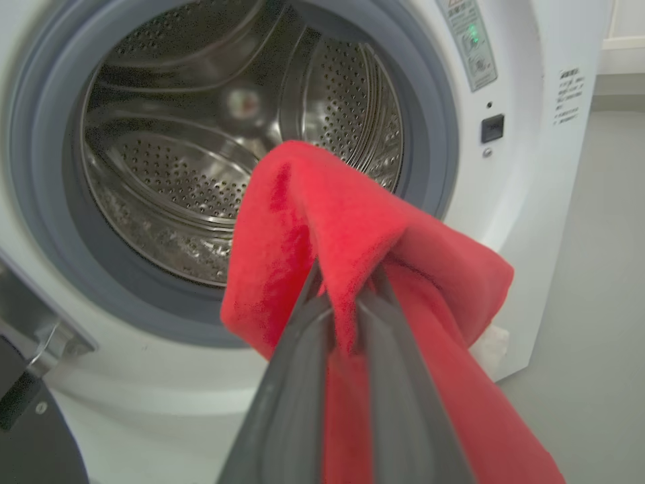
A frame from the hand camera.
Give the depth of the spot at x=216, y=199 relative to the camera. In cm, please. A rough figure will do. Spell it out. sixty-eight centimetres
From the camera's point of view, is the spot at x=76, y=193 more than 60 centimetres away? no
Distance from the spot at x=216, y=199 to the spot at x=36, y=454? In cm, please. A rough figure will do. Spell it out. fifty centimetres
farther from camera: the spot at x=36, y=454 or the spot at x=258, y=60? the spot at x=258, y=60
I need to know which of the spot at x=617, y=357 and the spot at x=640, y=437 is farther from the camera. the spot at x=617, y=357
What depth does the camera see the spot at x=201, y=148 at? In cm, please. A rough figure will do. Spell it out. sixty-one centimetres
